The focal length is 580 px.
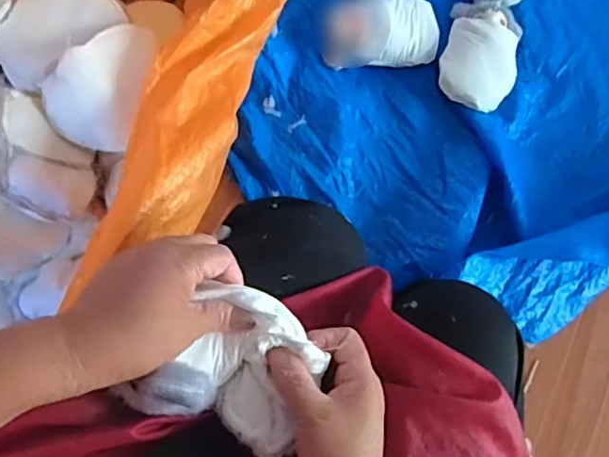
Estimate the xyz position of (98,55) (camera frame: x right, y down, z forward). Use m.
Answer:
(-0.264, -0.223, 0.732)

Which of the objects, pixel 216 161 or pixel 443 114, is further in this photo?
pixel 443 114

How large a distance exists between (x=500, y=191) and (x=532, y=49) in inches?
10.81

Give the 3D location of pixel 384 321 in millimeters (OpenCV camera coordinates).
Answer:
(64, 73, 459)

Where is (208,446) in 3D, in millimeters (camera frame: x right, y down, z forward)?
(-67, 152, 418)

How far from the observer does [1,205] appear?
70.0 cm

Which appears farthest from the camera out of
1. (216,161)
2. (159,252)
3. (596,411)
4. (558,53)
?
(558,53)

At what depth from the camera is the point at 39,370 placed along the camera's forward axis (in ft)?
1.08

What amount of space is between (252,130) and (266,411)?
0.54 m

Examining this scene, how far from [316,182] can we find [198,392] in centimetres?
51.7

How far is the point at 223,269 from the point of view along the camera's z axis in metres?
0.40

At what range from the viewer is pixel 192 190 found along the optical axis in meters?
0.70

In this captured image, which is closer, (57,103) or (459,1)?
(57,103)

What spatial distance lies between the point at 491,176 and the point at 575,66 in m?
0.27

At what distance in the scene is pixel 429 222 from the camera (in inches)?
32.61

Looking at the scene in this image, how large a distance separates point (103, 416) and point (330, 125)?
588mm

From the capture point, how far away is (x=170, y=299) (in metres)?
0.36

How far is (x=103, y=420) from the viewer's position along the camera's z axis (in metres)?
0.39

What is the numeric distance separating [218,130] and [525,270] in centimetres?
45.4

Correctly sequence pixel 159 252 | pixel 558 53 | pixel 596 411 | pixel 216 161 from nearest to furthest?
pixel 159 252, pixel 216 161, pixel 596 411, pixel 558 53

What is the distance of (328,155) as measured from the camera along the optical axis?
0.86 m

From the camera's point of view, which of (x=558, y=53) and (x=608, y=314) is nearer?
(x=608, y=314)

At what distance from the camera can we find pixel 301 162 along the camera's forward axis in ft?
2.82
